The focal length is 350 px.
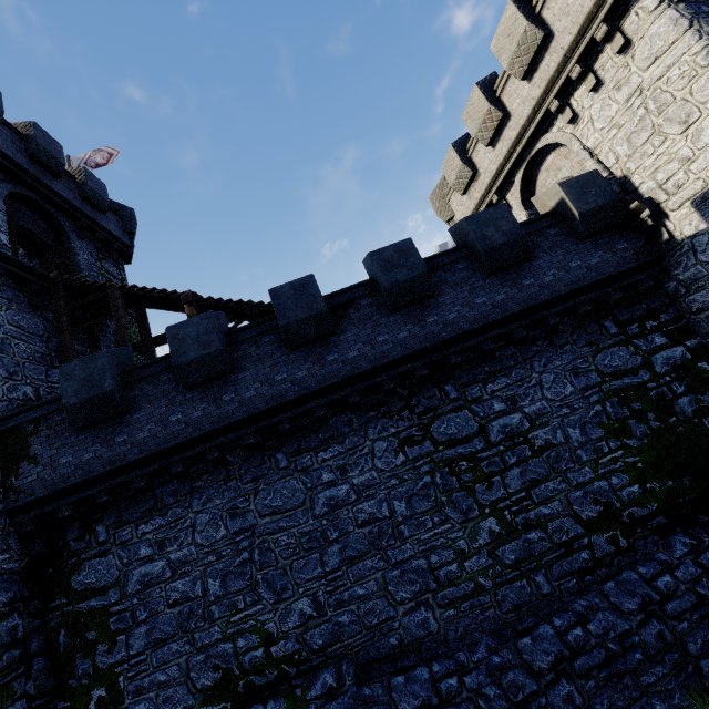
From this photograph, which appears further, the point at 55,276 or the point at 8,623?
the point at 55,276

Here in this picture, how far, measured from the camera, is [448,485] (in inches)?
361

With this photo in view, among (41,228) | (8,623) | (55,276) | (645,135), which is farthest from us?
(41,228)

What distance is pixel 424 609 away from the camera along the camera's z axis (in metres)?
8.41

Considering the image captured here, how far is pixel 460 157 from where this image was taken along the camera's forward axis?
51.1 feet

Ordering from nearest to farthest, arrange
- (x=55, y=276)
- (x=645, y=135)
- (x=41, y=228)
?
(x=645, y=135), (x=55, y=276), (x=41, y=228)

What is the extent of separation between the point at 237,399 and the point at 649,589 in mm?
10634

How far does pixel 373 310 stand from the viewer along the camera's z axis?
10.1 meters

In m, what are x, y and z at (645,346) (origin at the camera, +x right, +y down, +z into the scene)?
(8.16, -0.23, 9.95)

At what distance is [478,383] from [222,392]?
7065mm

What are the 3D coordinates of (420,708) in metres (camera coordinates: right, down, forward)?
(1.36, 7.32, 7.33)

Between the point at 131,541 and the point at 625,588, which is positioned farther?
the point at 131,541

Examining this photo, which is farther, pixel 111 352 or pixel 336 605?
pixel 111 352

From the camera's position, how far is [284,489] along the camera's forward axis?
935cm

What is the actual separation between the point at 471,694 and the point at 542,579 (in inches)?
113

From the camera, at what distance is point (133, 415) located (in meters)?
9.61

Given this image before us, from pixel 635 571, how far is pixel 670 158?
34.1 feet

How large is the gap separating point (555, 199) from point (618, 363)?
5.17 m

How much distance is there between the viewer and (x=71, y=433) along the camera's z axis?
31.4ft

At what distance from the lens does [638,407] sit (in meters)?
9.49

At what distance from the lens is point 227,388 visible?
970 centimetres

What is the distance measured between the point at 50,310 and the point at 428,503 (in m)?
14.7

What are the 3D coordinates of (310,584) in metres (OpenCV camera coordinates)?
(-1.07, 5.63, 8.69)
